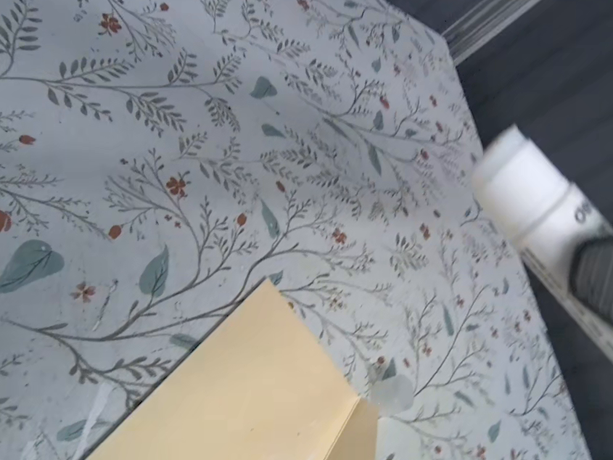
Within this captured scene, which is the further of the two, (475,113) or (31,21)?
(475,113)

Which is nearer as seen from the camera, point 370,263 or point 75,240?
point 75,240

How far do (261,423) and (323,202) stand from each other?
0.590ft

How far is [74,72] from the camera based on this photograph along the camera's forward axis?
33.3 centimetres

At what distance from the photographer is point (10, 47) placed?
0.32 meters

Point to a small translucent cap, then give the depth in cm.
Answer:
(392, 392), 36.8 cm

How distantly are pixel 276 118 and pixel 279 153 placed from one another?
0.110 ft

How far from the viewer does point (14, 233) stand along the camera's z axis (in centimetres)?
27.9

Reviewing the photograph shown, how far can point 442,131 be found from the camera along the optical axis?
0.62 meters

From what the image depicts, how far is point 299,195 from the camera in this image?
16.21 inches

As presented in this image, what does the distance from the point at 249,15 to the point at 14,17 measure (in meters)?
0.19

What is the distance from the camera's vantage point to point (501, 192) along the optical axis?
0.426ft

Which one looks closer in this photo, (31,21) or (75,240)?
(75,240)

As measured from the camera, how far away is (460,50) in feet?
2.50

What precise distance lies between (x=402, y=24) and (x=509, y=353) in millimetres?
429

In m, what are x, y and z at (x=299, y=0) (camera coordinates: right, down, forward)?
(-0.002, -0.223, 0.521)

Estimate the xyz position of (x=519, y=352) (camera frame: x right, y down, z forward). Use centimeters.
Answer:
(24.9, 13.4, 53.3)

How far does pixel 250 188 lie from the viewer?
38.2cm
